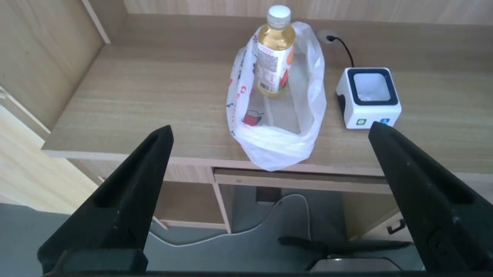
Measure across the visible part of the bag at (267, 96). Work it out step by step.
Real size ≈ 18.2 cm
Edge pixels: (227, 99), (324, 94)
Apparent size = √((324 − 227)² + (99 − 94)²) = 97 px
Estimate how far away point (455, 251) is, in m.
0.075
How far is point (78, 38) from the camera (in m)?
0.571
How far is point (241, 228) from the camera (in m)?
1.060
